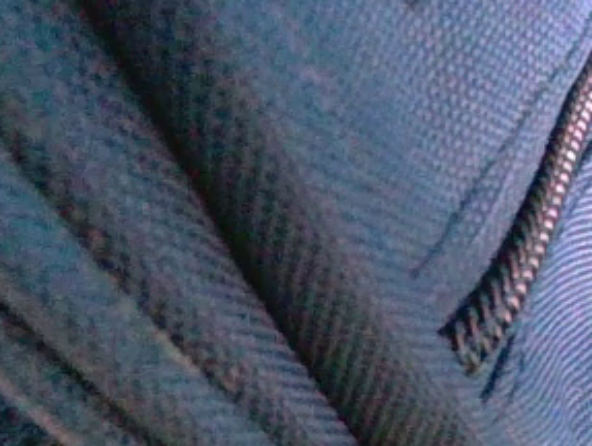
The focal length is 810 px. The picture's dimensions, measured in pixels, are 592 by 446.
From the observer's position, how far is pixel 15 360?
0.054m

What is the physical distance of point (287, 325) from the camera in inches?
2.74

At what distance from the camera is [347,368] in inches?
2.81

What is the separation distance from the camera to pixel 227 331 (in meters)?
0.063

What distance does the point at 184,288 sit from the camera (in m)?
0.061

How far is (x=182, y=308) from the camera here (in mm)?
61

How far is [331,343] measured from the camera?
0.231 feet
